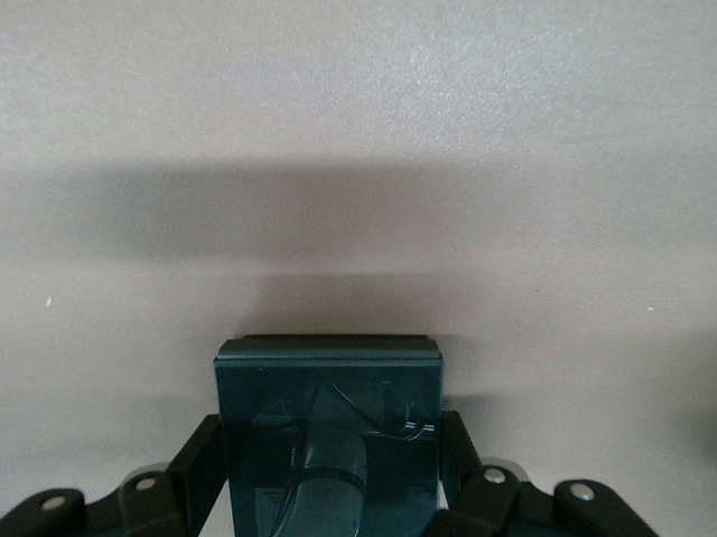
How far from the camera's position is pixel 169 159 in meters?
0.136

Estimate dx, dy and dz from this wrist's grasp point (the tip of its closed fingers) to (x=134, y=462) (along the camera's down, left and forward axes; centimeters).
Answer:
(1.6, 7.8, 0.5)

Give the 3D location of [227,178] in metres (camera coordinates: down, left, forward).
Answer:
(-0.029, 0.042, 0.137)

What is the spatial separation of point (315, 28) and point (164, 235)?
80 mm

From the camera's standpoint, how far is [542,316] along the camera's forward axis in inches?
5.83

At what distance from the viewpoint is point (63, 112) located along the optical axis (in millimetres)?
132

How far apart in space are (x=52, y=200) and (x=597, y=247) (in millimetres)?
179

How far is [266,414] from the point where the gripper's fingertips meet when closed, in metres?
0.034

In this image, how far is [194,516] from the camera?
12.1 cm

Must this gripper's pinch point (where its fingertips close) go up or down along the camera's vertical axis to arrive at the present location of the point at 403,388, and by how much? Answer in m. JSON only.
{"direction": "up", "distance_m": 0.022}

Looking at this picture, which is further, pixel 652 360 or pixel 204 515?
pixel 652 360

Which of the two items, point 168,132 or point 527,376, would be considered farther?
point 527,376

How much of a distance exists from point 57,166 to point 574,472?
0.698 ft

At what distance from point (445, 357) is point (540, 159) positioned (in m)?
0.073

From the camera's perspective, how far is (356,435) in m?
0.140

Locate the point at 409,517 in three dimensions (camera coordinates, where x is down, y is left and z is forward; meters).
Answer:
(0.084, -0.016, 0.147)

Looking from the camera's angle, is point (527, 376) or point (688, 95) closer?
point (688, 95)

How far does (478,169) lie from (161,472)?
0.126 meters

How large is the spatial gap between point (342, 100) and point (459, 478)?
0.372 ft

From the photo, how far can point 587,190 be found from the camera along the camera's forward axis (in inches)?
5.35

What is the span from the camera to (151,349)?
15.4 centimetres

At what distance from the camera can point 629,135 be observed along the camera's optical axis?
131mm

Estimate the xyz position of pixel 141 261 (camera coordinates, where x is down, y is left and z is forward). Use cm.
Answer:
(-0.3, 7.4, 14.5)

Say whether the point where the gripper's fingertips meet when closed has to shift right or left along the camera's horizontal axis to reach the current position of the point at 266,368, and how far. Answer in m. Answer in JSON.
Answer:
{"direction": "left", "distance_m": 0.019}

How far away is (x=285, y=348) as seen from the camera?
139 millimetres
